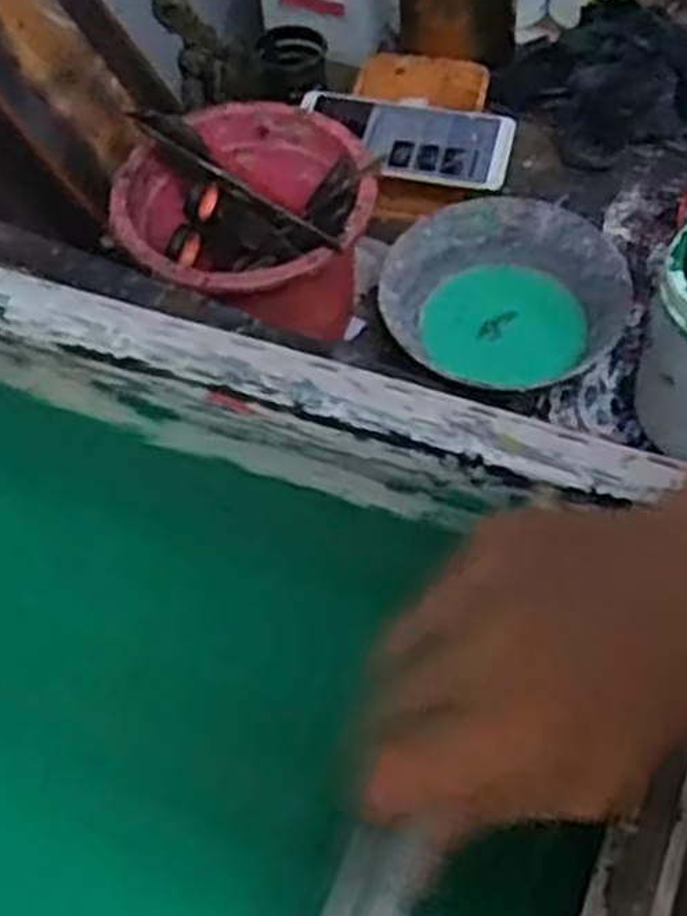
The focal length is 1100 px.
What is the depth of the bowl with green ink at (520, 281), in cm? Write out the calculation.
Opposite edges: (376, 293), (634, 293)
Real size ~ 17.0 cm
Size in pixels = 634 - 376 = 258 px
Distance = focal length * real size / size in pixels = 1100 * 17.0 / 258 = 72.5 cm
